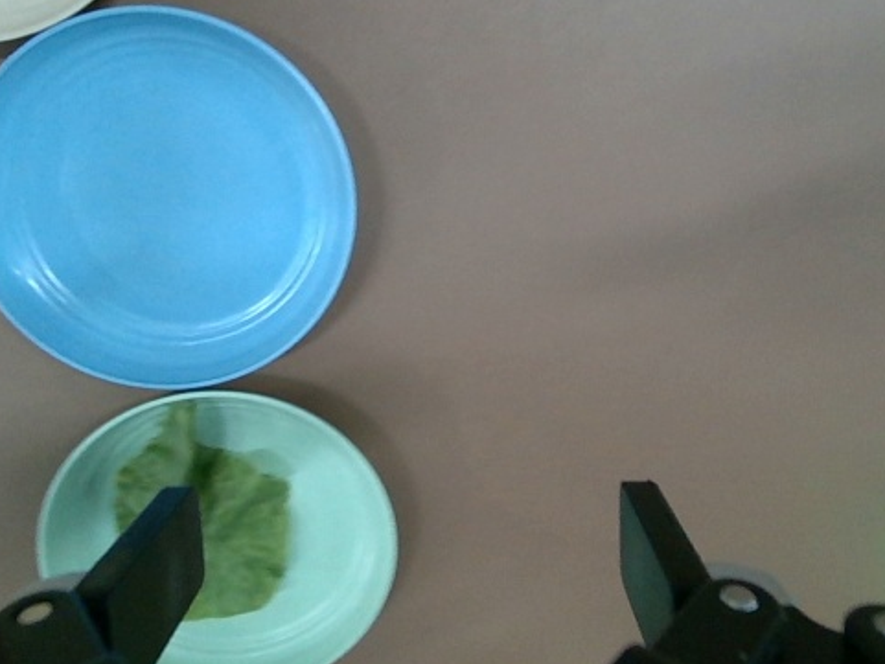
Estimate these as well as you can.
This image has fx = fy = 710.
Input: What's the approach distance from the fingertips to the blue plate at (157, 190), in inches? Roughly is fine. Write numbers in words.
Output: nine inches
Input: Quick one: fingertip distance to the crinkled green lettuce, in inches? Roughly is fine. Write numbers in words.
Output: eleven inches
Input: In which direction and by how much should the end effector translate sideways to align with the blue plate at (157, 190), in inches? Roughly is fine. Write numbers in words.
Output: left six inches
Input: After going 5.5 inches forward, am I still short of the green plate at (333, 591)?
Output: yes
Input: camera image wise should i go up or down to be aiming at the green plate at (333, 591)
Output: down
Input: wrist view, fingers at the blue plate at (157, 190), up or down?
Output: up
